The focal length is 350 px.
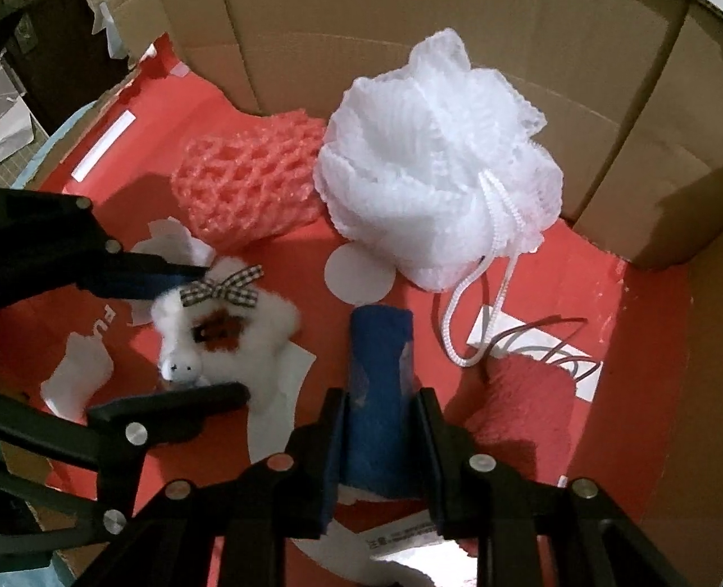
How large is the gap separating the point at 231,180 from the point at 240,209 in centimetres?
1.3

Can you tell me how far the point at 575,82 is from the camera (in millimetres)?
94

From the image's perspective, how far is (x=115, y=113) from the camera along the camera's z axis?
16.7cm

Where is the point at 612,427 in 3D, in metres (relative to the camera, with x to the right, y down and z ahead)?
(0.106, 0.056, 0.109)

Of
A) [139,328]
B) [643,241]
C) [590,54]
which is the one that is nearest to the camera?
[590,54]

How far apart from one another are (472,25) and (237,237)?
13.0 cm

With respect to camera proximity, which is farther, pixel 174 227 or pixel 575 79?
pixel 174 227

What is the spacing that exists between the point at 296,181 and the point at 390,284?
0.060 metres

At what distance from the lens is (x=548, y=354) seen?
133 mm

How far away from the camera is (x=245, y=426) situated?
0.128 metres

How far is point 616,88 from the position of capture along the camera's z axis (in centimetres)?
8.4

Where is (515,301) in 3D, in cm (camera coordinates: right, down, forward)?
(6.9, 0.3, 14.4)

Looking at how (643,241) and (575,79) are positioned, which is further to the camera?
(643,241)

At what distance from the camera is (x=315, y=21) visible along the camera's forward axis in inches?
5.04

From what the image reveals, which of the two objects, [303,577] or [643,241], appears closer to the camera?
[303,577]

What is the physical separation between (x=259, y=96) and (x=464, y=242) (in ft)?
0.576

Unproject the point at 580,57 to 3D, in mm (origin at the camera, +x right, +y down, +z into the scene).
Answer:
(77, -88, 84)

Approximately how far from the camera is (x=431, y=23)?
106 millimetres

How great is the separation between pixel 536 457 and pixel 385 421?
51mm

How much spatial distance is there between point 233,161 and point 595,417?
18.3 cm

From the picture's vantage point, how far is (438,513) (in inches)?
2.53

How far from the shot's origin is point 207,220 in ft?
0.417

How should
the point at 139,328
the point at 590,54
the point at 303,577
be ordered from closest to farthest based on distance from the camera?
1. the point at 590,54
2. the point at 303,577
3. the point at 139,328
